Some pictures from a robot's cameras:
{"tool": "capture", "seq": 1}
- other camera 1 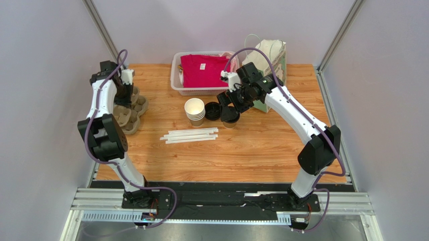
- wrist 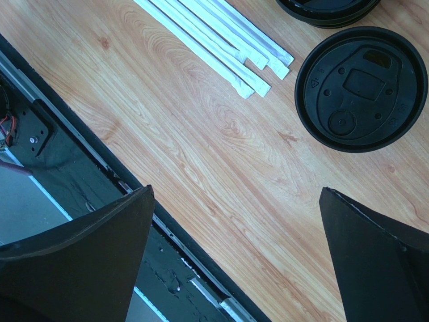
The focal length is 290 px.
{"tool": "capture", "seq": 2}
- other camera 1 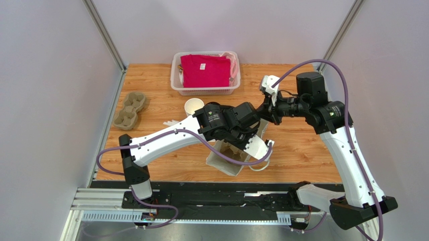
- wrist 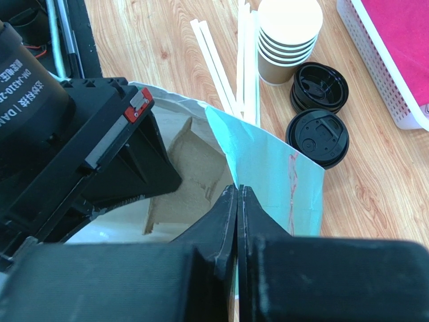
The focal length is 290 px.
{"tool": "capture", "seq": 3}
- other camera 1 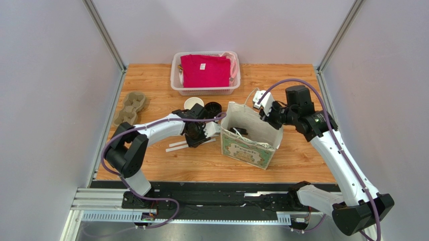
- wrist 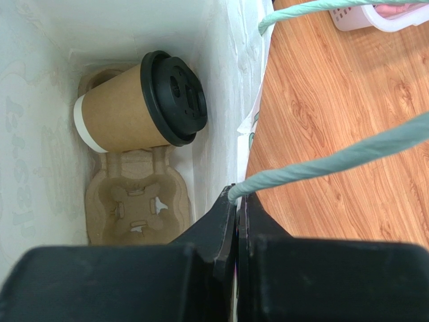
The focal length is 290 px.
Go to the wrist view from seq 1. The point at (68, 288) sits 0.080 m from the camera.
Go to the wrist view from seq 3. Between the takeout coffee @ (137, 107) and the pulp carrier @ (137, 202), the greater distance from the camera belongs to the pulp carrier.
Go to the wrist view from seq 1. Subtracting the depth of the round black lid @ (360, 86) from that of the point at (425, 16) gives 0.049 m.
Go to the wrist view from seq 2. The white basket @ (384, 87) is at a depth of 0.462 m.
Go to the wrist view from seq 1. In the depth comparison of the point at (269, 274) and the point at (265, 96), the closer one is the point at (265, 96).
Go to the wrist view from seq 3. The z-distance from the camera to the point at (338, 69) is 0.422 m.
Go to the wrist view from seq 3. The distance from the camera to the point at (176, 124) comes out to 0.225 m.
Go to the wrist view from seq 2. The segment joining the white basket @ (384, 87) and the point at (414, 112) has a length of 0.095 m.
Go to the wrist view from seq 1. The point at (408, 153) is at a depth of 0.276 m.
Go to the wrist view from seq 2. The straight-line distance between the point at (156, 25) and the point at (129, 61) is 0.090 m.
